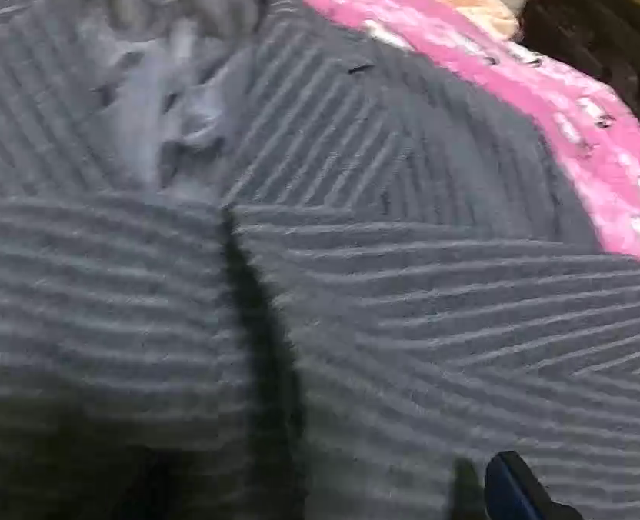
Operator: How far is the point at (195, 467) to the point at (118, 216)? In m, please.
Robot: approximately 0.076 meters
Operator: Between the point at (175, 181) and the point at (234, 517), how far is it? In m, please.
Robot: approximately 0.105 meters
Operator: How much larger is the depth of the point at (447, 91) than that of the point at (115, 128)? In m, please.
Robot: approximately 0.081 meters
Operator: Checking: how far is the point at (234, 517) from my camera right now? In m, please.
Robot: approximately 0.101 meters
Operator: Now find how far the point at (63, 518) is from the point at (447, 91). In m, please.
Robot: approximately 0.234 meters
